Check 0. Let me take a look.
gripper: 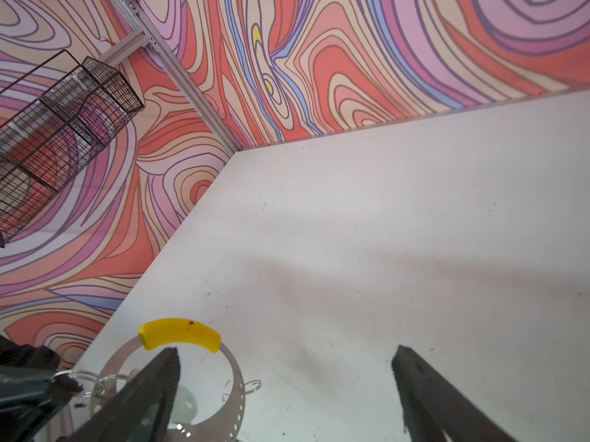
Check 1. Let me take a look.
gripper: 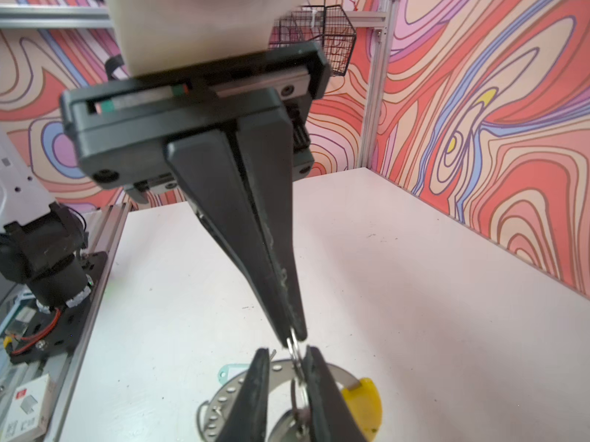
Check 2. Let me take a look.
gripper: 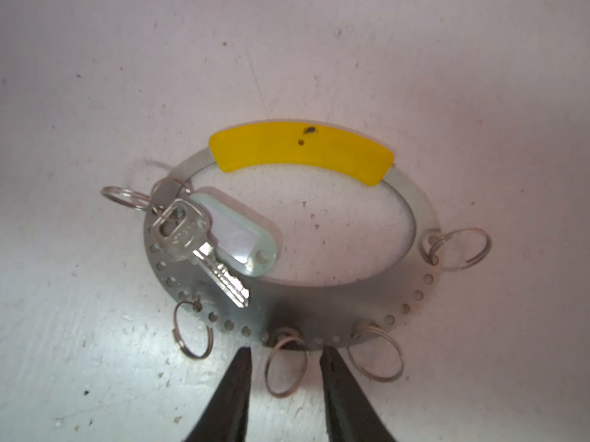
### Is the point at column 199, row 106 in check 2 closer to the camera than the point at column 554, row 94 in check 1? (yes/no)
Yes.

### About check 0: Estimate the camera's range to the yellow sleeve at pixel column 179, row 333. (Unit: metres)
0.182

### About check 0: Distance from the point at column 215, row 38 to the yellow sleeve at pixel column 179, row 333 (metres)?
0.643

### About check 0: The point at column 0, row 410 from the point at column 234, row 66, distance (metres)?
0.680

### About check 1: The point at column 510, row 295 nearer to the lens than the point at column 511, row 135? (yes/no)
Yes.

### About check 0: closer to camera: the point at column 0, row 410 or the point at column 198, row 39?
point at column 0, row 410

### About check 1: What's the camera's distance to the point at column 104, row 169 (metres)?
0.079

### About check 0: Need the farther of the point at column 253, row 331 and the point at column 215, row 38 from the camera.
point at column 215, row 38

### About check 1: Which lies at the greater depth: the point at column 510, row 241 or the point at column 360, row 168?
point at column 360, row 168

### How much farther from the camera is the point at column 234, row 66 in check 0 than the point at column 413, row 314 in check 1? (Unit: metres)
0.248

